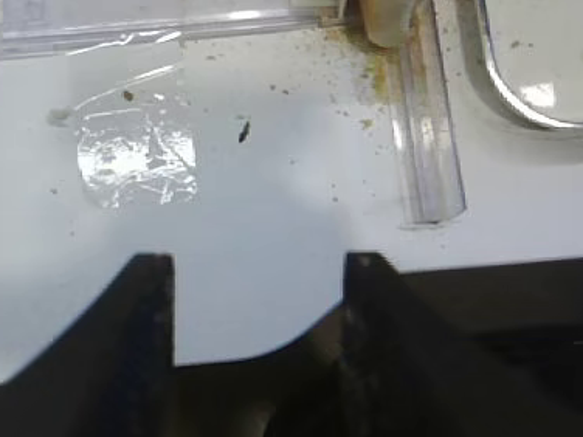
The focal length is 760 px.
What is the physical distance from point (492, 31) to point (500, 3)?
0.040 ft

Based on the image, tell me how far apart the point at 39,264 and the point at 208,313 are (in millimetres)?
65

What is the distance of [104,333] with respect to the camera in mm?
91

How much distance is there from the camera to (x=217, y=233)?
285mm

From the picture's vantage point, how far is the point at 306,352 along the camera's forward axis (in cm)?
29.4

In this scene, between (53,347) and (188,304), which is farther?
(188,304)

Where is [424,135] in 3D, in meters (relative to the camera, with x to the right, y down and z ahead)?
(0.051, -0.032, 0.293)

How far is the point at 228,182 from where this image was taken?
11.32 inches

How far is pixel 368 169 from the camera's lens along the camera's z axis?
0.954 ft

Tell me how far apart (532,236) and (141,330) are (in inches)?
8.78

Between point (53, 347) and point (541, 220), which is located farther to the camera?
point (541, 220)

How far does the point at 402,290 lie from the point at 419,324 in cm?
1.0

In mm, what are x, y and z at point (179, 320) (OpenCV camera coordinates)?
(-41, 37, 280)

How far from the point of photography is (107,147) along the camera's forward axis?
0.29 metres

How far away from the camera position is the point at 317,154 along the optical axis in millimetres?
291

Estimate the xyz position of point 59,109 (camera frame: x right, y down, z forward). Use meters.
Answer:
(-0.090, -0.042, 0.288)

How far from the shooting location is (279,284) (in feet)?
0.93

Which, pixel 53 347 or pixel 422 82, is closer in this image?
pixel 53 347

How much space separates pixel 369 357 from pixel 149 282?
0.101ft

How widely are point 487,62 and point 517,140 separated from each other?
3.3 cm

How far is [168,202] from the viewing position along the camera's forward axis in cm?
28.5
